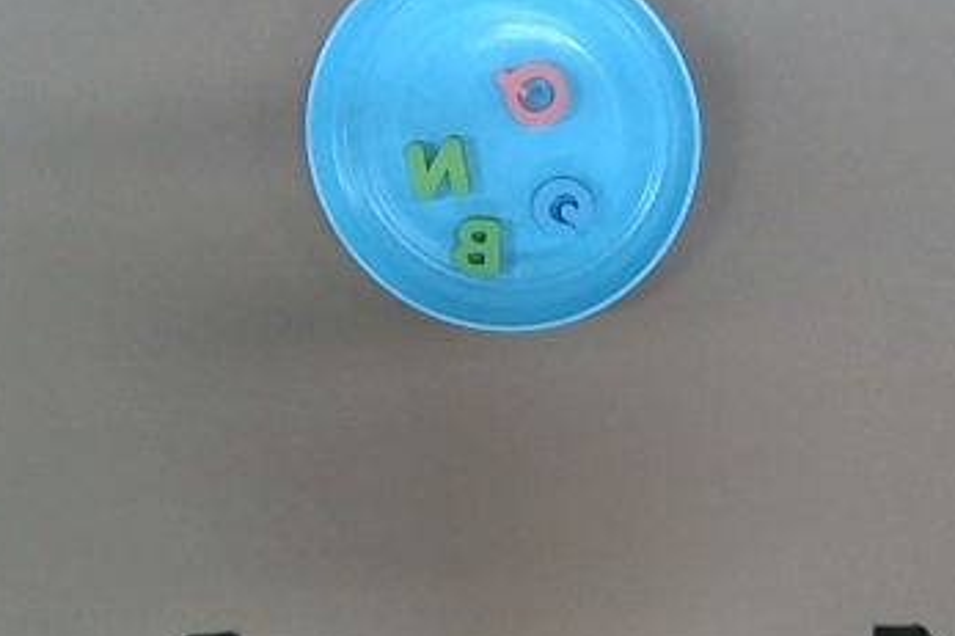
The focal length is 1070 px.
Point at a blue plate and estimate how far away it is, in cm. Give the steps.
Pixel: (502, 119)
Endpoints: (331, 221), (675, 48)
Size in the image = √((675 − 331)² + (221 − 48)²) = 385 px
Physical size ≈ 19.6 cm
Distance = focal length × physical size / size in the image = 1070 × 19.6 / 385 = 54.5 cm
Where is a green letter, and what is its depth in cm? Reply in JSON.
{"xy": [447, 166], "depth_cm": 55.1}
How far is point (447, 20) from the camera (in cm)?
53.7
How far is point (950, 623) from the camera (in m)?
0.621
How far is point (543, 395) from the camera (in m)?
0.594
